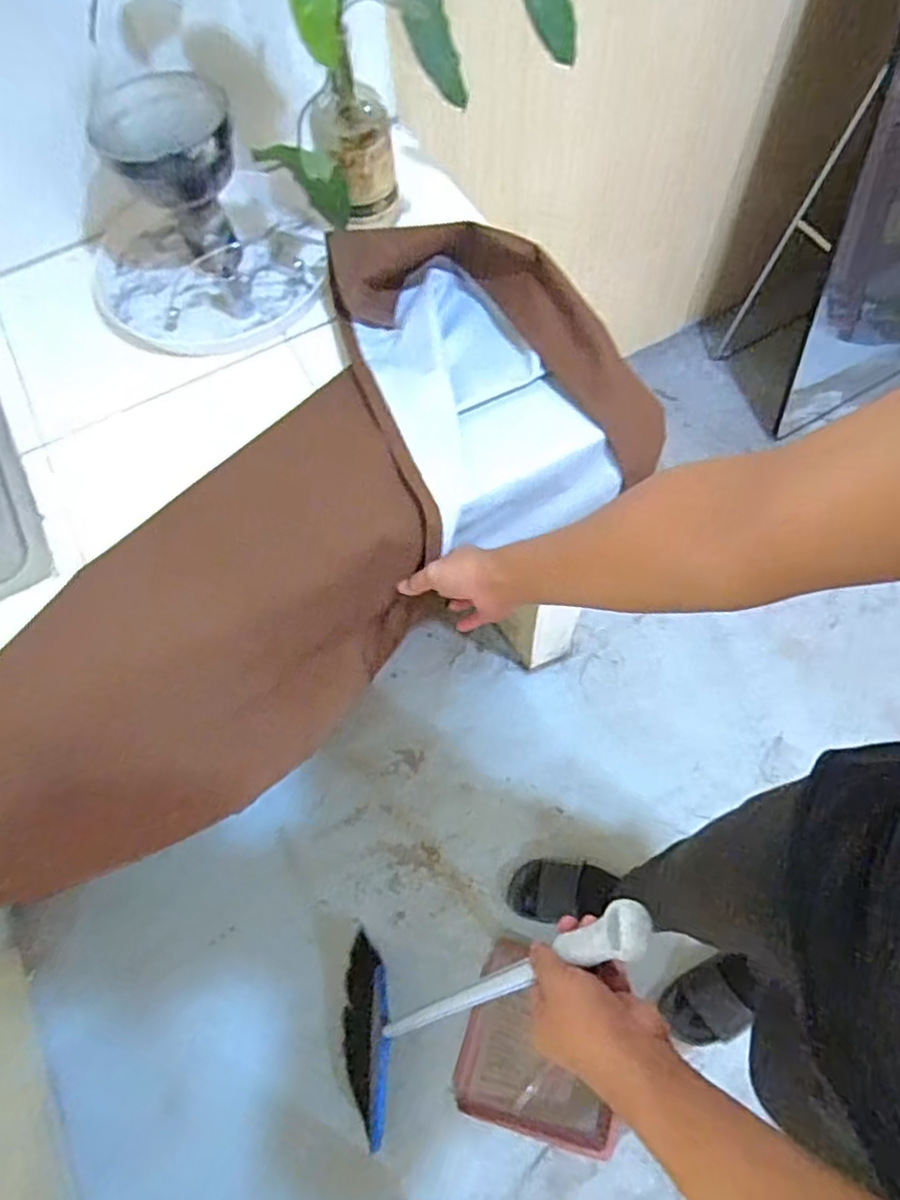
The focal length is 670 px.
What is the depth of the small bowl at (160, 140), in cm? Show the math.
Edge pixels: (87, 133), (233, 133)
True size ≈ 16.2 cm
Apparent size = 233 − 87 = 146 px
Depth = focal length × true size ÷ apparent size = 670 × 16.2 ÷ 146 = 74.3 cm
